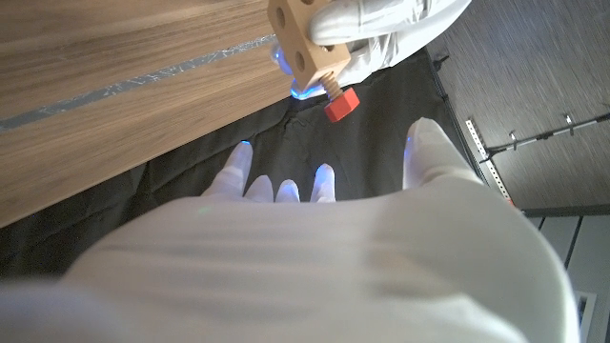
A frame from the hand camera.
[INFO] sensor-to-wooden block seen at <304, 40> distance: 12.5 centimetres.
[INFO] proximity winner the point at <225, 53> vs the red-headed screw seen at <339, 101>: The red-headed screw seen at <339, 101>.
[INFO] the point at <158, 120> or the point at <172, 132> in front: The point at <158, 120>.
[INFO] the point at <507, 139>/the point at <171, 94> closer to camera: The point at <171, 94>.
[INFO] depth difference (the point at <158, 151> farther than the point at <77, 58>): 25.7 centimetres.
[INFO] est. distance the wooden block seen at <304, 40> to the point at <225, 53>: 25.3 centimetres.
